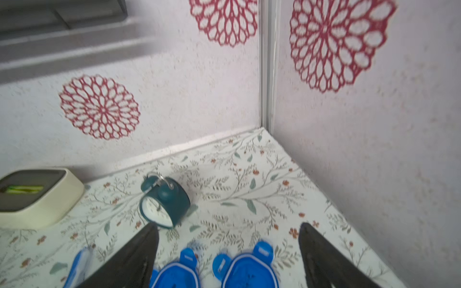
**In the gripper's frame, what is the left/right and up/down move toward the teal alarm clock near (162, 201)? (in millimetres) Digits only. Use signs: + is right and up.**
[-124, -137]

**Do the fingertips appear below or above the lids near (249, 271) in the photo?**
above

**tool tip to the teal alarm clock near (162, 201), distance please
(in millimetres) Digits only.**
240

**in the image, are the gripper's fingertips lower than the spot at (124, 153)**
yes

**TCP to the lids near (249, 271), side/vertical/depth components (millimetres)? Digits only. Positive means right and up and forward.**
[33, -211, 85]

